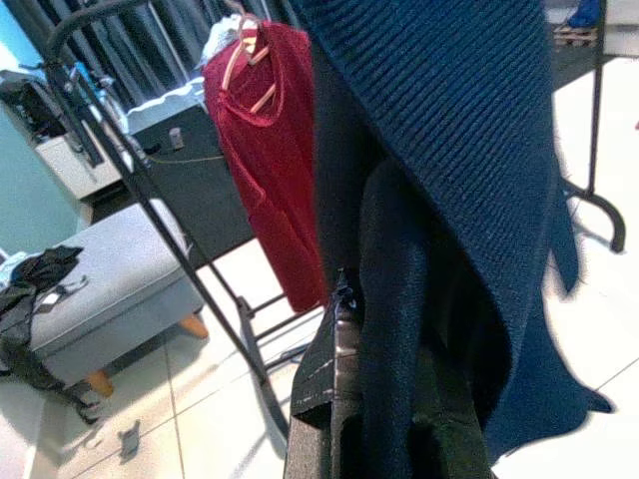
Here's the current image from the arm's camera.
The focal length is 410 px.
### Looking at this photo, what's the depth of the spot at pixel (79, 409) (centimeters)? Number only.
113.1

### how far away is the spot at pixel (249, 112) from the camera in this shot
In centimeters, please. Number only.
57.2

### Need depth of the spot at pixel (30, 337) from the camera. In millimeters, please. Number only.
1004

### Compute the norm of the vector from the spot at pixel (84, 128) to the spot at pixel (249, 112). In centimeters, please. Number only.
25.0

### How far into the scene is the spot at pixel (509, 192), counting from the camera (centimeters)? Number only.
6.9

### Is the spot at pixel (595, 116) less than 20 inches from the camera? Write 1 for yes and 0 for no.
0

